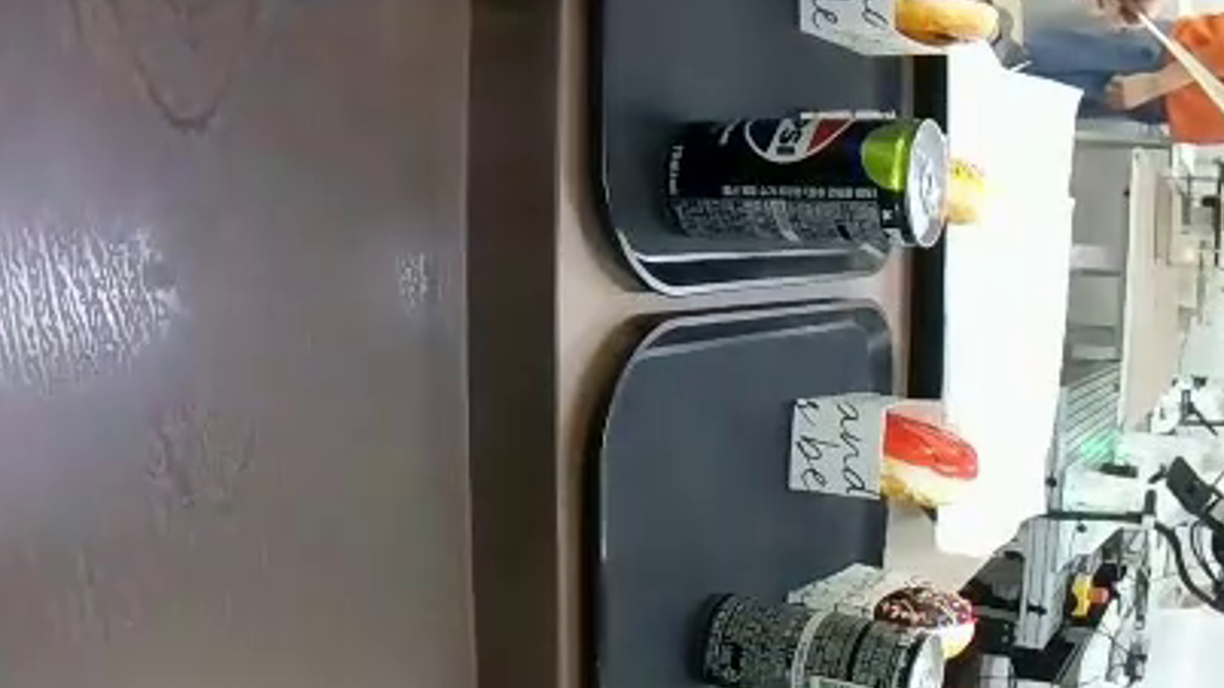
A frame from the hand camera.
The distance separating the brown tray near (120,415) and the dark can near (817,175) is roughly 27.7 centimetres.
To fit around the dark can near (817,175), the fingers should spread 5.4 centimetres.
